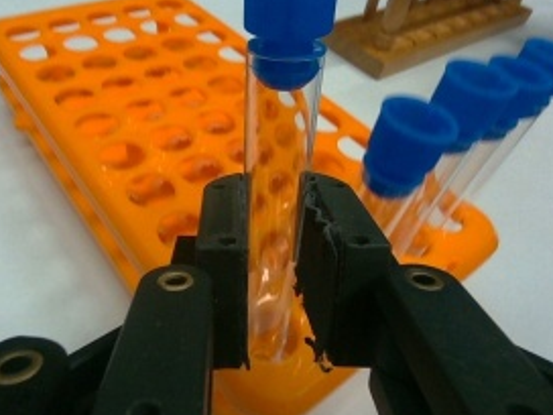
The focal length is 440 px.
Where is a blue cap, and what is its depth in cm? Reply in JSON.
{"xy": [413, 135], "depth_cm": 8.8}
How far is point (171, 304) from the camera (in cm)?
6.7
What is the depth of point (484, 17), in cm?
41.2
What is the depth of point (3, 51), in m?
0.217
